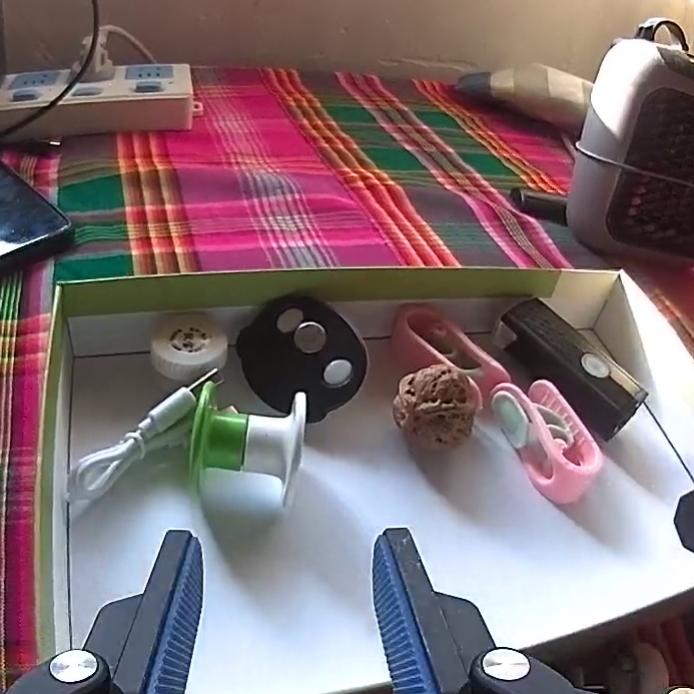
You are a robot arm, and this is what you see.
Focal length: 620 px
What's the distance from my viewpoint to the box at (288, 647) in cm?

15.8 centimeters

How much is the width of the walnut in cm?

2.8 centimeters

How much is the width of the black round fob in cm?

4.5 centimeters

